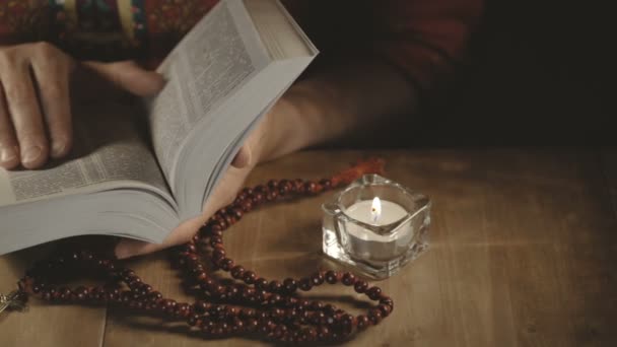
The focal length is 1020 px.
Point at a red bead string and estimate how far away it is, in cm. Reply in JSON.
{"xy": [216, 294], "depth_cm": 55.5}
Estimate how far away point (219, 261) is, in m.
0.569
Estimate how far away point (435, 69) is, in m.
0.752
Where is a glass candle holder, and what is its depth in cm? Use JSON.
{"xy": [375, 226], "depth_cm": 54.1}
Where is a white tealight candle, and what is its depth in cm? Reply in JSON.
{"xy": [375, 218], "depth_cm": 55.8}
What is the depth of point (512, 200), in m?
0.608
